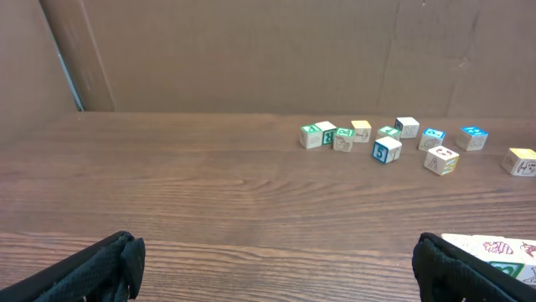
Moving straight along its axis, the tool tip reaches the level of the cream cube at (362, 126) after 15.1 inches.
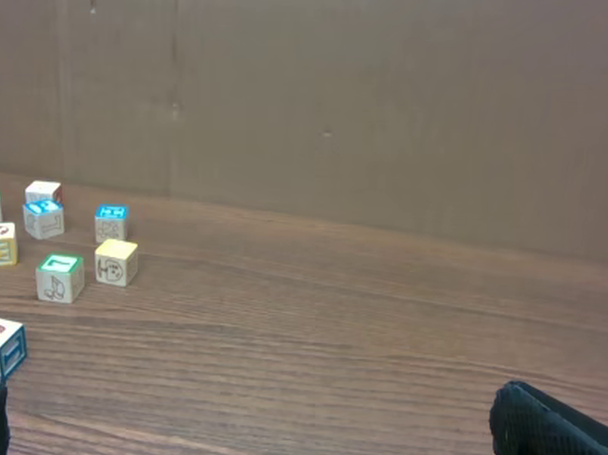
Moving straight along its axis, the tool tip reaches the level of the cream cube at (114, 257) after 12.3 inches.
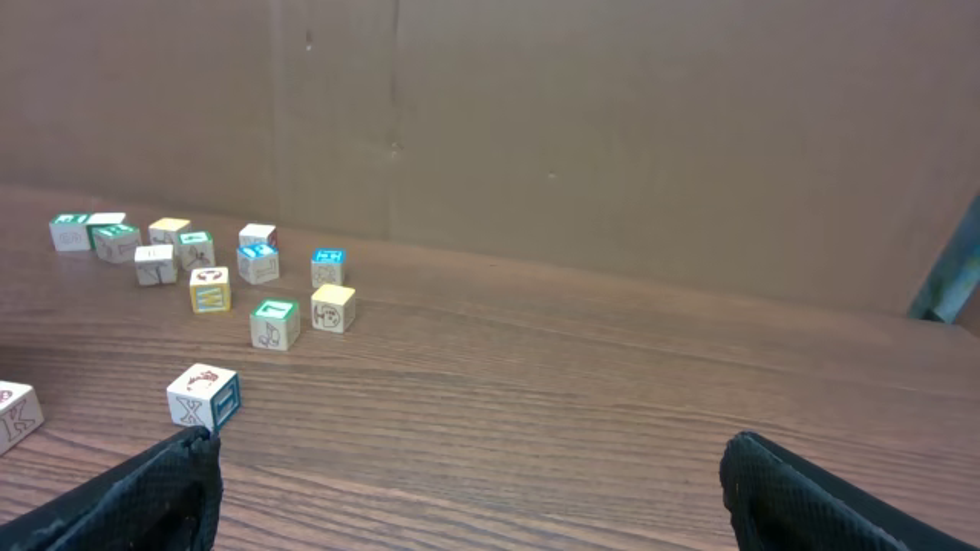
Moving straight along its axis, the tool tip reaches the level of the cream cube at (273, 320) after 10.8 inches.
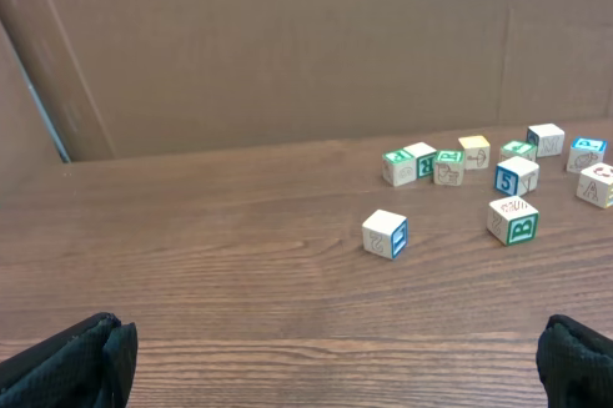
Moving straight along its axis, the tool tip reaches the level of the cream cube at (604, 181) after 11.0 inches.
